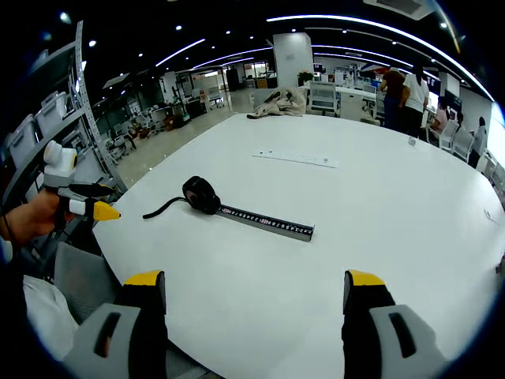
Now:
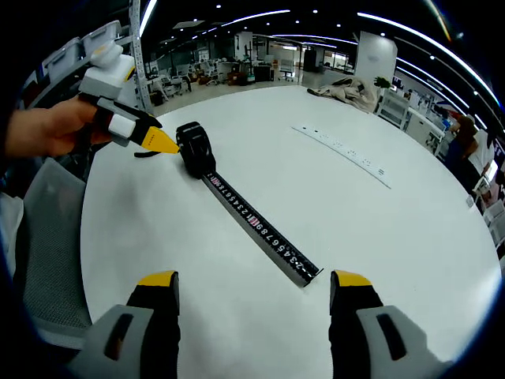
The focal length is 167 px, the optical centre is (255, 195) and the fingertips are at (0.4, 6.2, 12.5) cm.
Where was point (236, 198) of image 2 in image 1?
[247, 214]
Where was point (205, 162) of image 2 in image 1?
[214, 201]
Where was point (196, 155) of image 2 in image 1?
[207, 199]
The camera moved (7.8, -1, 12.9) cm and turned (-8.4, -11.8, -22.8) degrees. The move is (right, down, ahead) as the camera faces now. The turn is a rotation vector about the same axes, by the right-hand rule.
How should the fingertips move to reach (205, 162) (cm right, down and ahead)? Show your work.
Match in image 1: (214, 201)
Lens distortion: small
Without the rotation = (214, 201) rotated by (8.4, 11.8, 22.8) degrees = (254, 168)
Disparity in x = 254 - 205 = 49 px
Pixels from centre = 254 - 255 = -1 px
Depth = (focal length · move right - pixels from centre · move ahead) / disparity = (167 · 7.8 - (-1) · 12.9) / 49 = (1302.6 - (-12.9)) / 49 = 1315.5 / 49 = 26.8 cm
Right of the camera ≈ -8.4 cm
Down from the camera ≈ -5.5 cm
From the fingertips = (right, down, depth) - fingertips = (-8.4, -5.5, 26.8) - (0.4, 6.2, 12.5) = (-8.8, -11.7, 14.3) cm
Is that point where the fingertips would close? no
